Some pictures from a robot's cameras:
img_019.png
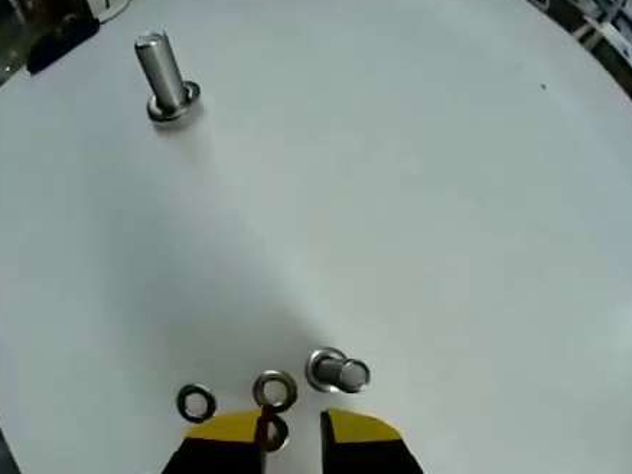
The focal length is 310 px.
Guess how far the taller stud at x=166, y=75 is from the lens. 5.6 in
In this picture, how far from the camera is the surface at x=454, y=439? 4.6 in
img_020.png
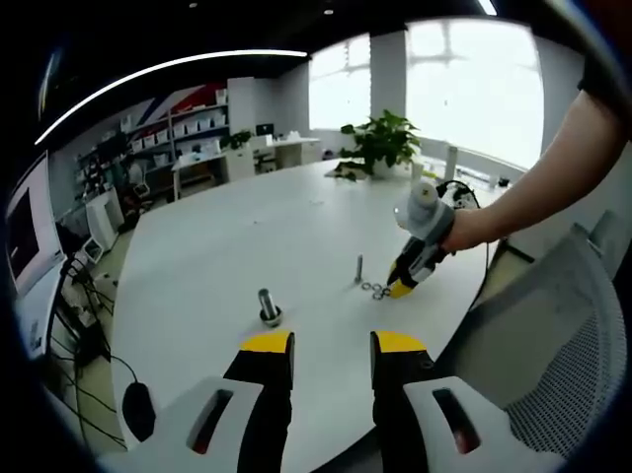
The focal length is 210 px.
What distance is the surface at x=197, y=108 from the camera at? 135.5 in
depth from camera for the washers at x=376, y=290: 14.9 in
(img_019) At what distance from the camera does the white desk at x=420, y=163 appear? 7.0 in
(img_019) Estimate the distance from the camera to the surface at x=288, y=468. 4.2 in
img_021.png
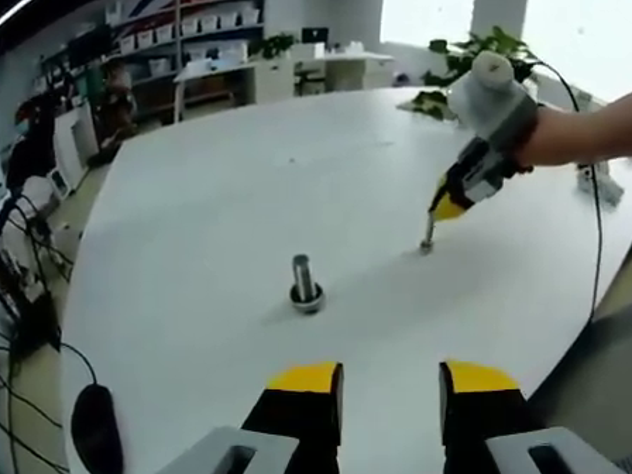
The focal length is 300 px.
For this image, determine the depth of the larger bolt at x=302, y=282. 12.0 in
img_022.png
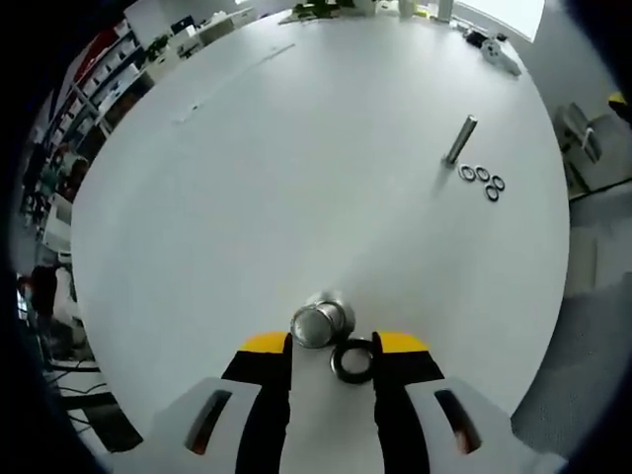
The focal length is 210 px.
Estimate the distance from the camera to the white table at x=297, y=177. 7.1 in
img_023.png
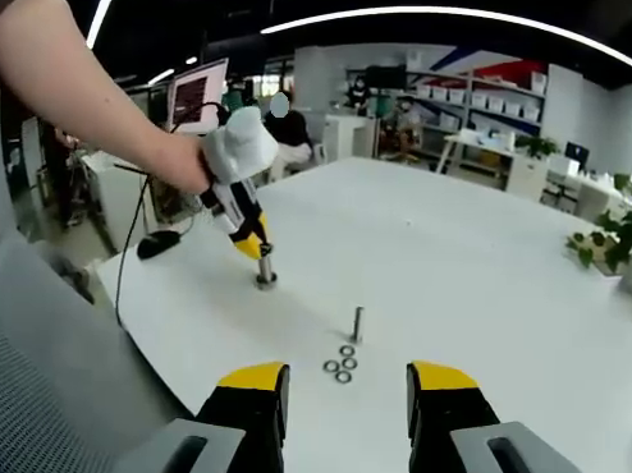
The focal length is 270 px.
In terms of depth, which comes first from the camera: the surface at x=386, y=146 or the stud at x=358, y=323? the stud at x=358, y=323
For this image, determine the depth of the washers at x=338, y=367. 11.6 in
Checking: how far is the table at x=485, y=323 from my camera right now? 13.3 in
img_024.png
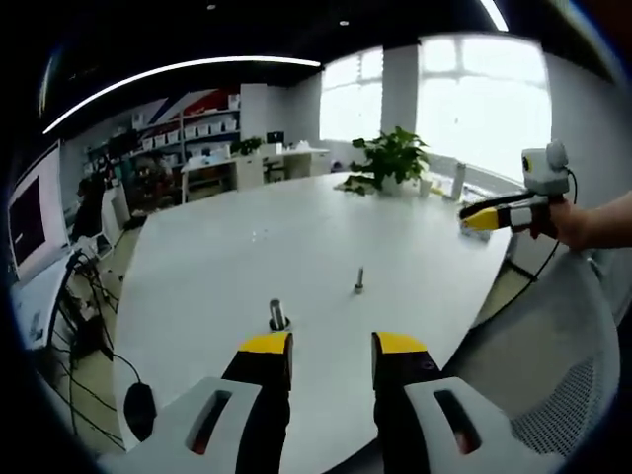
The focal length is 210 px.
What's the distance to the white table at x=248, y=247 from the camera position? 22.0 in
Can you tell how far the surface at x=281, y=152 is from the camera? 118.7 in
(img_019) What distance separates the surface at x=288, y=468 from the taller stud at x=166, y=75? 8.4 in
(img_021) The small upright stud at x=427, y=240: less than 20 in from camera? yep
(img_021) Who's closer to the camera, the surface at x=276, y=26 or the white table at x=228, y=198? the white table at x=228, y=198
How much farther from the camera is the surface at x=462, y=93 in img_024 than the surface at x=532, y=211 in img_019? 62.0 in
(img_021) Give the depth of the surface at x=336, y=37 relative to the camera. 185.5 in
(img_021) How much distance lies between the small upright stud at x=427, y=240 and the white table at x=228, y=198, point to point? 13.9 in
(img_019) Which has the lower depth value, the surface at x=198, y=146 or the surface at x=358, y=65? the surface at x=198, y=146
